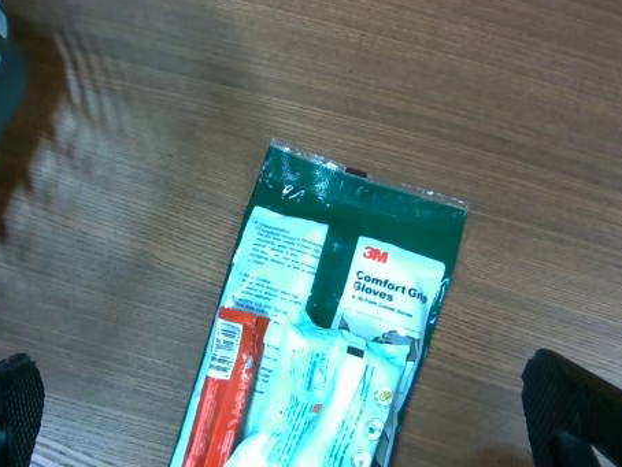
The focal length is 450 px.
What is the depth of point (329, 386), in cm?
25.0
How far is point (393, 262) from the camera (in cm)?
29.5
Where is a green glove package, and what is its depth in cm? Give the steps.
Position in the image: (348, 248)
Edge pixels: (220, 303), (420, 363)
Apparent size = sqrt((420 - 220)^2 + (363 - 303)^2) = 209 px
Physical size ≈ 13.4 cm
Distance from the camera = focal length * physical size / apparent size = 450 * 13.4 / 209 = 28.9 cm
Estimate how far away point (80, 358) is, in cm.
28.2
